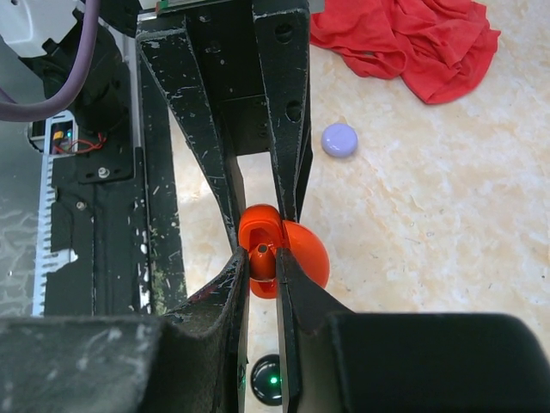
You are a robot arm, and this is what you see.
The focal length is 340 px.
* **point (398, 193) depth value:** 45 cm
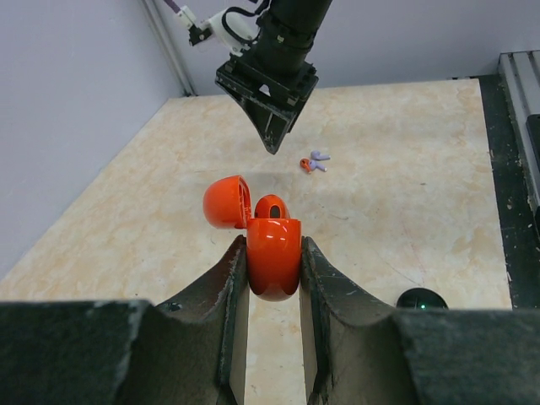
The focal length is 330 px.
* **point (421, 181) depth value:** 46 cm
